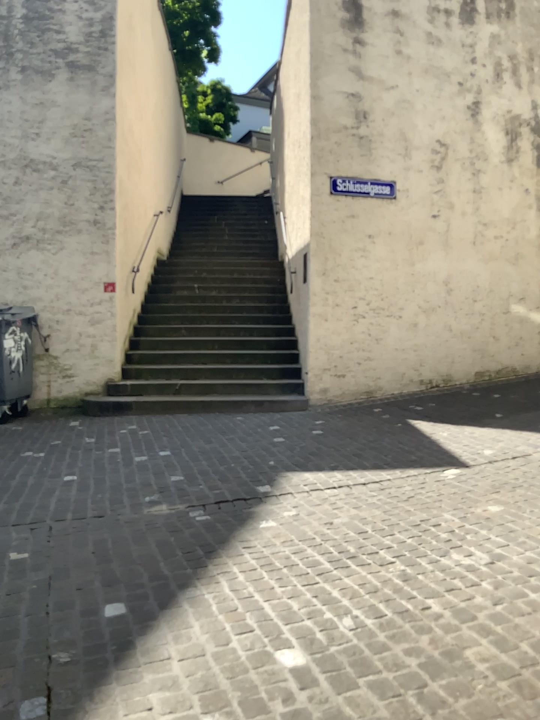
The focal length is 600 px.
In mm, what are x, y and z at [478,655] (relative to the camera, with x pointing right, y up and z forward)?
(728, -1046, 2092)

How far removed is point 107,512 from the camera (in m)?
3.81

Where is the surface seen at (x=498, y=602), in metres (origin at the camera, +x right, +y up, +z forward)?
(0.93, -1.00, 2.44)

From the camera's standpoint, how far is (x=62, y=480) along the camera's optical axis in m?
4.57

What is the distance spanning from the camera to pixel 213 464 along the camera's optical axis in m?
4.99

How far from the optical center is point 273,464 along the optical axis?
497cm

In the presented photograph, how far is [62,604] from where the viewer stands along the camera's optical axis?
2529mm

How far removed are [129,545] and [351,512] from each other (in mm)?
1339

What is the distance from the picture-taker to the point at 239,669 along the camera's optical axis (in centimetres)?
202

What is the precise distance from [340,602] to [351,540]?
0.71 metres

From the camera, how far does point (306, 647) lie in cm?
216

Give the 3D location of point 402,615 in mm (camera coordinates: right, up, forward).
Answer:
(520, -1024, 2361)

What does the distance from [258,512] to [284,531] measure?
412mm

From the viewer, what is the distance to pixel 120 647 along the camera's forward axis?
2164 mm

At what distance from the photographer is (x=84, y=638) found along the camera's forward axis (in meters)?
2.24
